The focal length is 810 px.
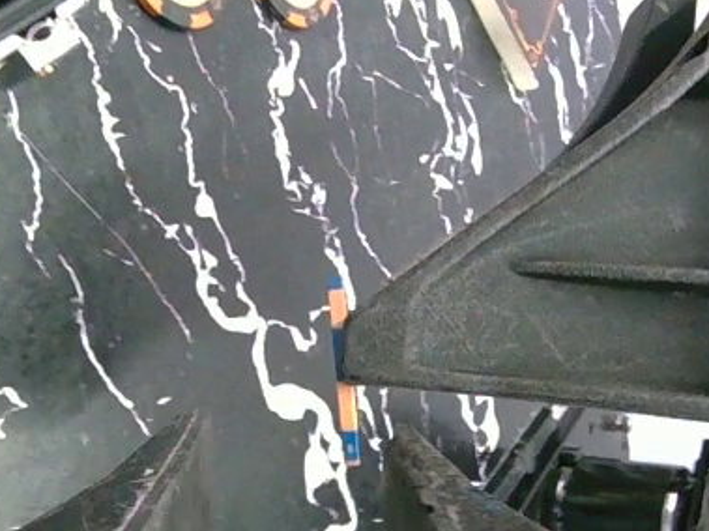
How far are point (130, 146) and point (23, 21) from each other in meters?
0.069

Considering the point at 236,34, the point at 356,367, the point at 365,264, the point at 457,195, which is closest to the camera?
the point at 356,367

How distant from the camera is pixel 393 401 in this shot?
0.310 metres

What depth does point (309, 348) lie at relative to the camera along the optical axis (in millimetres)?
271

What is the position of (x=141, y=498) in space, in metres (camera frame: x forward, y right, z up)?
(0.099, -0.027, -0.030)

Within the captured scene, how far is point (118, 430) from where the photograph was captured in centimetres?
20.6

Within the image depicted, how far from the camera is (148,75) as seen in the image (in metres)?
0.222

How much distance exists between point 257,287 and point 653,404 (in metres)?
0.141

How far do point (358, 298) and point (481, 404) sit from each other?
104mm

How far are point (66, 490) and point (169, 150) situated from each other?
0.096 m

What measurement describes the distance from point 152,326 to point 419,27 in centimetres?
18.3

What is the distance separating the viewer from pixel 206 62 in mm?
240

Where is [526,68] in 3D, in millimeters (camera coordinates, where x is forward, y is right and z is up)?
(396, 80, 92)

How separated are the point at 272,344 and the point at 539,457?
8.11 inches

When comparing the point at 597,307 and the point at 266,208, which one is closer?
the point at 597,307

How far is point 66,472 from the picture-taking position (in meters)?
0.192

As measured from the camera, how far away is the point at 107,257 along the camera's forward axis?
207mm

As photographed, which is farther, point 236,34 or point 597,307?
point 236,34

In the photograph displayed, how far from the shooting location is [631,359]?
0.147m

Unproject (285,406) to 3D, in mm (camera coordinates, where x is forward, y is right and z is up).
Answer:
(259, -23, -46)

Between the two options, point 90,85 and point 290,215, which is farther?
point 290,215

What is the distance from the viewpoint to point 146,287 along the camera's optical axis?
0.217m

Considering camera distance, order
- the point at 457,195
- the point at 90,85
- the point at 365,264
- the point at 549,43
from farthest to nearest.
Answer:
the point at 549,43, the point at 457,195, the point at 365,264, the point at 90,85
